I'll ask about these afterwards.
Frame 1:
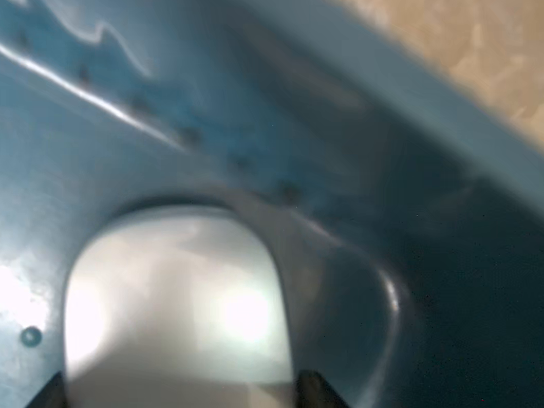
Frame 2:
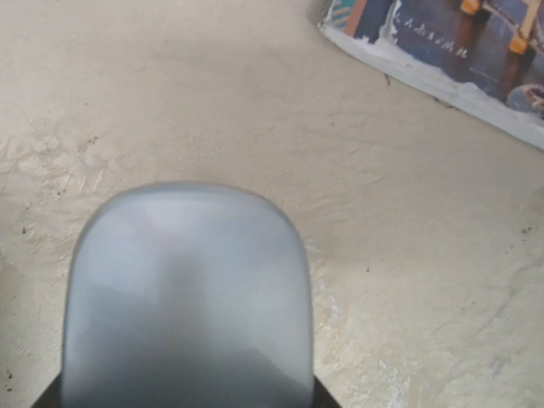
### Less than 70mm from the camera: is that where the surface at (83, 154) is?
no

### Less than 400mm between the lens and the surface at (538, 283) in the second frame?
yes

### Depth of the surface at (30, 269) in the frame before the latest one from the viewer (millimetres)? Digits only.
84

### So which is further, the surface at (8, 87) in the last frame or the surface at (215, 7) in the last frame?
surface at (215, 7) in the last frame

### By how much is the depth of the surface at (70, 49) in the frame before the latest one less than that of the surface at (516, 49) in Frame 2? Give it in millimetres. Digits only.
112

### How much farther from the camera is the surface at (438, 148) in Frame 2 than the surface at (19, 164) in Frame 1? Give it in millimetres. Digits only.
117

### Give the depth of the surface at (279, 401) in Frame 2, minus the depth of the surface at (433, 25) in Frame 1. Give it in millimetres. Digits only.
-39

